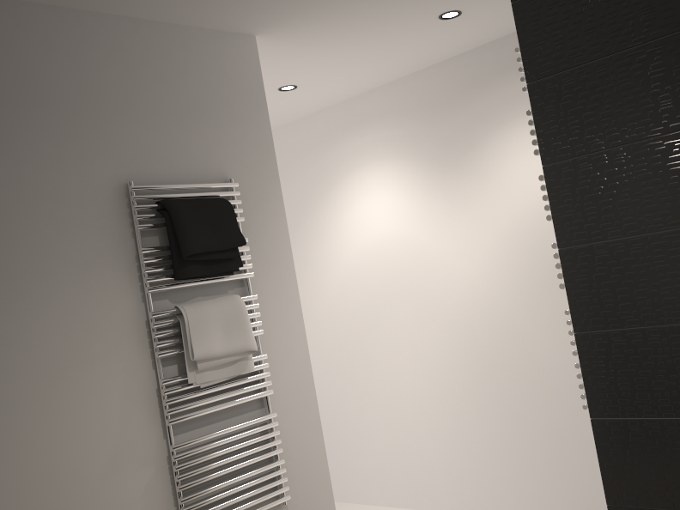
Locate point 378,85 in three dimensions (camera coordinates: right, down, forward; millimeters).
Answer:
(226, -1004, 4469)

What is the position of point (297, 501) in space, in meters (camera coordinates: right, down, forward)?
(-0.17, 0.98, 3.06)

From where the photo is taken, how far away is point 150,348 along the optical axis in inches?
106

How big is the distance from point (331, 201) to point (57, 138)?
97.1 inches

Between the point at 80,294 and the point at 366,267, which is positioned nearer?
the point at 80,294

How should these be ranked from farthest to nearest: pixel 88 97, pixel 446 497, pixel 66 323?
pixel 446 497 > pixel 88 97 > pixel 66 323

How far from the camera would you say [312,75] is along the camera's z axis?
4.03 metres

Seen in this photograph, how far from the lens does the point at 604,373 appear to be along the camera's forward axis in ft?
7.90

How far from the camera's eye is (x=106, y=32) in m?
2.76

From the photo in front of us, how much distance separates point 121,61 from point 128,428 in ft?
4.28

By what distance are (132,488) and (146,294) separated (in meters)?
0.65

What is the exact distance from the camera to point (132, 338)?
2662mm

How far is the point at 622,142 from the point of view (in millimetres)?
2291

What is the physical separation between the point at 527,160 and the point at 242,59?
1.56 m

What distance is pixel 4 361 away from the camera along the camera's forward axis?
2358mm

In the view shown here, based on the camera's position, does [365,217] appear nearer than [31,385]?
No

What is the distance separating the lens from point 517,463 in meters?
4.08

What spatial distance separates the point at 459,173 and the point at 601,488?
1.77 meters

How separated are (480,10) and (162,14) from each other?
1431 mm

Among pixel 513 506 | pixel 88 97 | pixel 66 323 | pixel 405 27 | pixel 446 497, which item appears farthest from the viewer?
pixel 446 497

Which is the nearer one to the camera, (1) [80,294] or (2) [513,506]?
(1) [80,294]

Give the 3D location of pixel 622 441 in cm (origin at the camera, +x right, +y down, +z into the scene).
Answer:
(89, 59, 239)

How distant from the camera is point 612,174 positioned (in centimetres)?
232
